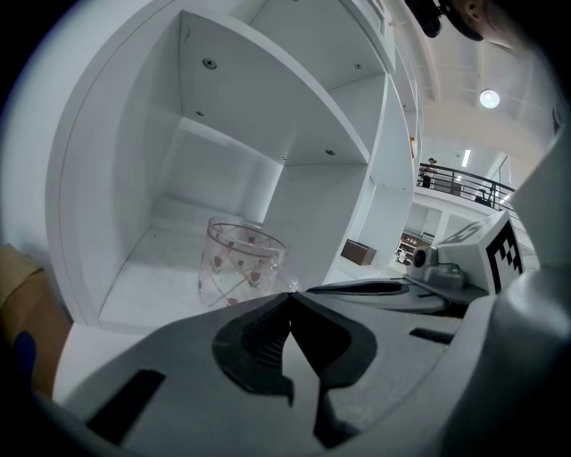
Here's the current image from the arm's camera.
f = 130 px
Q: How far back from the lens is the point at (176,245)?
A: I'd say 8.0 inches.
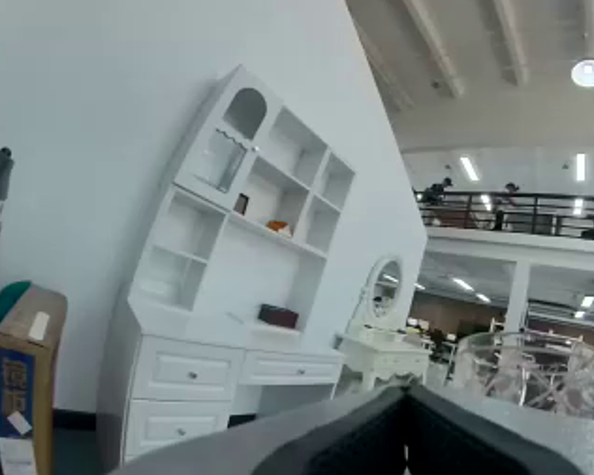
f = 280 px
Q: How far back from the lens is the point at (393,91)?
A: I'd say 219.5 inches.
